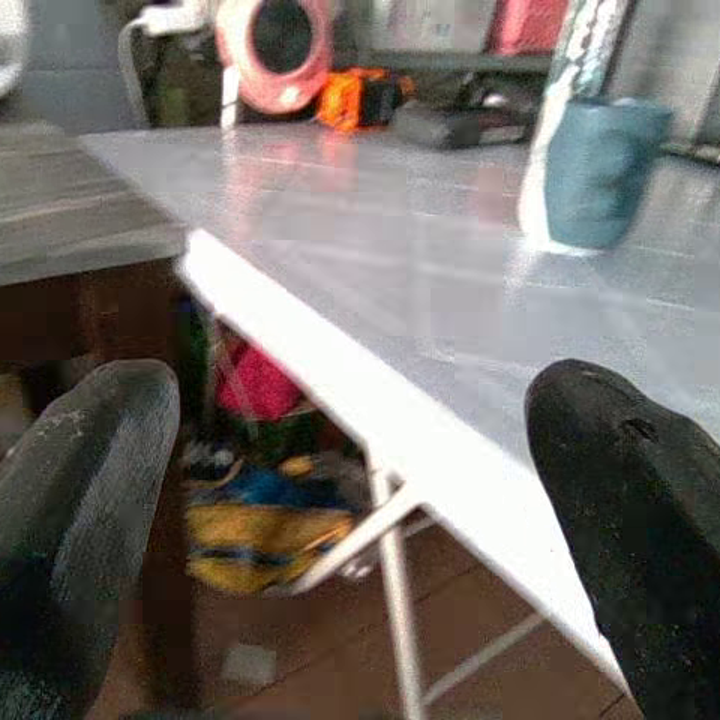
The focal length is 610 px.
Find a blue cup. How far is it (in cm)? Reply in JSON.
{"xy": [605, 143], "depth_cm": 35.4}
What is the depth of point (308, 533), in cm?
80.1
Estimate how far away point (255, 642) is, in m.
0.905
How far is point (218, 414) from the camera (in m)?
0.942
